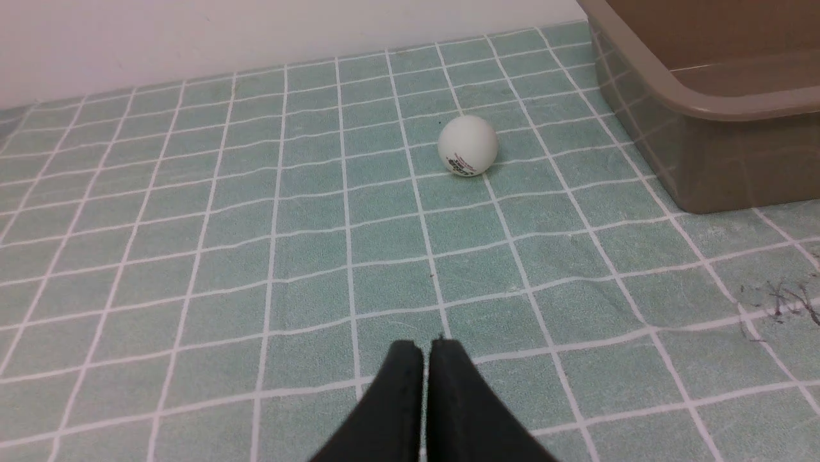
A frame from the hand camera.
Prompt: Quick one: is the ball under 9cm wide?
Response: Yes

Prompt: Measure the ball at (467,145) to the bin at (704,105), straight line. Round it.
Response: ~14cm

